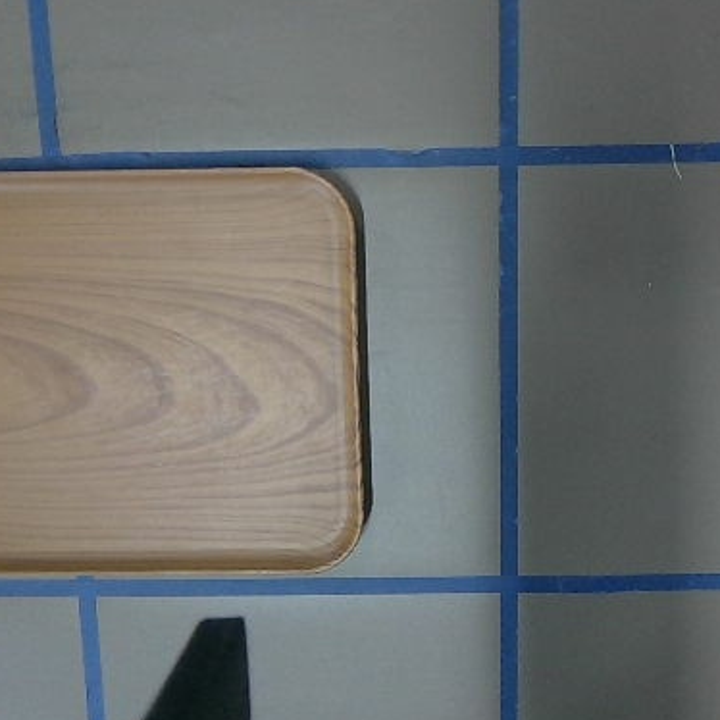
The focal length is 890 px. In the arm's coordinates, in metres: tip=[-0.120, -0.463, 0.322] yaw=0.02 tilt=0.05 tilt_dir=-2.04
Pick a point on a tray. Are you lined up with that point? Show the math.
Tray: at (89, 370)
Spot straight below the gripper: (480, 334)
Gap right in the image ≈ -0.215 m
Gap up in the image ≈ -0.018 m
Image right, in the arm's axes = (cos(yaw), sin(yaw)) = (cos(0.02), sin(0.02)) = (1.000, 0.020)
Image up, in the arm's axes = (-sin(yaw), cos(yaw)) = (-0.020, 1.000)
Move = gap right × image right + gap up × image up = -0.215 × (1.000, 0.020) + (-0.018) × (-0.020, 1.000) = (-0.215, -0.022) m
Goal = tip + move = (-0.120, -0.463) + (-0.215, -0.022) = (-0.335, -0.485) m
Length of the move = √((-0.215)² + (-0.022)²) = 0.216 m
Lined up (within 0.02 m)? 0.216 ≥ 0.02, so no
